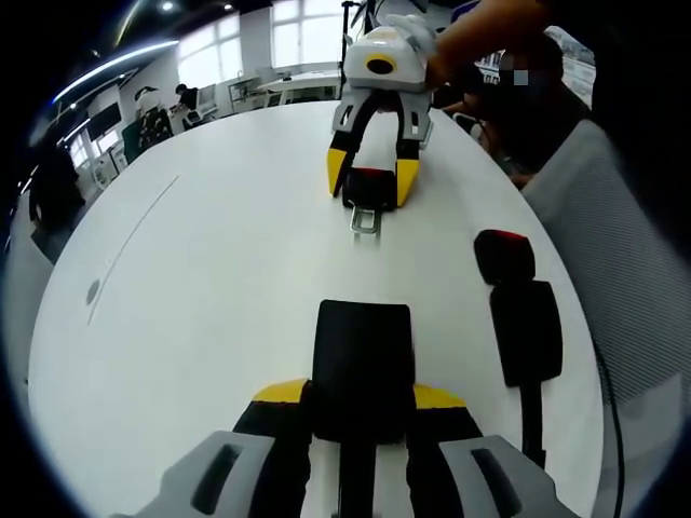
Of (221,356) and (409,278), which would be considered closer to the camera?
(221,356)

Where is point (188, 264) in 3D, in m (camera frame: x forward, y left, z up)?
(0.177, 0.161, 0.011)

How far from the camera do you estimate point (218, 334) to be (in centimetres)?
14.3

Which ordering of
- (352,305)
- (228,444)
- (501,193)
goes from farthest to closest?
(501,193), (352,305), (228,444)

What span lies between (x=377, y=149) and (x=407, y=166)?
13.6 cm

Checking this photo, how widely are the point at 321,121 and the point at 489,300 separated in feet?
1.500

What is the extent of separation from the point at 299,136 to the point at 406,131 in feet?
0.774

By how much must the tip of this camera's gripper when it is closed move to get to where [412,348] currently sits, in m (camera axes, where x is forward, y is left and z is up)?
(0.028, -0.034, 0.011)

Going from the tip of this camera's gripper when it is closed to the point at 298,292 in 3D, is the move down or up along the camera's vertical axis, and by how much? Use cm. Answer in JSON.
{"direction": "up", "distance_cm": 4.6}

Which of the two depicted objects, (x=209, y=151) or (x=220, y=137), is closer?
(x=209, y=151)

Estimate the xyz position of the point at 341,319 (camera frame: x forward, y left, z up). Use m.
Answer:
(0.116, 0.007, -0.023)

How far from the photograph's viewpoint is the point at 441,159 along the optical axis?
300mm

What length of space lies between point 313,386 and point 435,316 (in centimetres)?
10.0

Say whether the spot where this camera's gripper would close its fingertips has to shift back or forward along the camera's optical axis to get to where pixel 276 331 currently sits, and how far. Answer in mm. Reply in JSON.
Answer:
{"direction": "forward", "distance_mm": 31}

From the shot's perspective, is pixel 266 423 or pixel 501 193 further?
pixel 501 193

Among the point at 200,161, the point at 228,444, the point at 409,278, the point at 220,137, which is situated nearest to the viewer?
the point at 228,444

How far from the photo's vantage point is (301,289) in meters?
0.167

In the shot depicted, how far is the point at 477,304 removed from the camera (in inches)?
6.36

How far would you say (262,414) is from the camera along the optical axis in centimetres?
7.2

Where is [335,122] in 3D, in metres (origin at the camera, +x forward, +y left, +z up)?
(0.205, 0.022, 0.164)

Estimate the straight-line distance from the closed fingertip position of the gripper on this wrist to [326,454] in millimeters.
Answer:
52

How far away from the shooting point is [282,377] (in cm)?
12.9

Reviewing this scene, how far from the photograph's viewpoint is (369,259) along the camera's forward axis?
0.603ft

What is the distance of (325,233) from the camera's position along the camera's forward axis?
7.87 inches

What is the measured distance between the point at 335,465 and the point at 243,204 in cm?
25.6

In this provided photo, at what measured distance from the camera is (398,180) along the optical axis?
207 mm

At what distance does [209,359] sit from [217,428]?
50 millimetres
